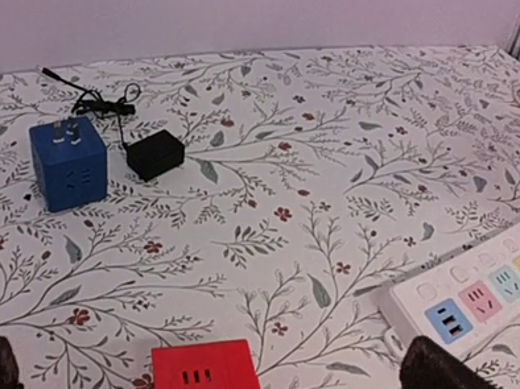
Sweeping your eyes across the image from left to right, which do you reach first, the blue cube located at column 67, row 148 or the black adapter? The blue cube
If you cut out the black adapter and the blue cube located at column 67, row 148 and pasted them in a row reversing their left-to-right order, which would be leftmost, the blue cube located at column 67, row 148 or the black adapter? The black adapter
